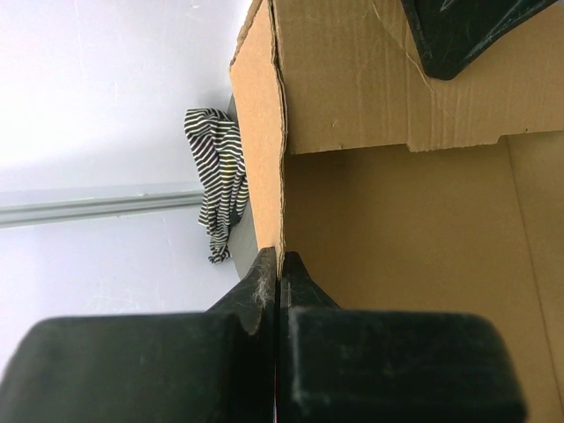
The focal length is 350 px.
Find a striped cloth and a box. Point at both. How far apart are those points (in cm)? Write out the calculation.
Striped cloth: at (214, 138), depth: about 58.9 cm
Box: at (398, 225), depth: about 20.7 cm
Difference in the image plane: about 22.9 cm
Depth difference = 58.9 - 20.7 = 38.2 cm
Straight-line distance = sqrt(difference in the image plane^2 + depth difference^2) = sqrt(22.9^2 + 38.2^2) = 44.5 cm
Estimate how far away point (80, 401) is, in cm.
3.0
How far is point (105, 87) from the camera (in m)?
0.551
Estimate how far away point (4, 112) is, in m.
0.522
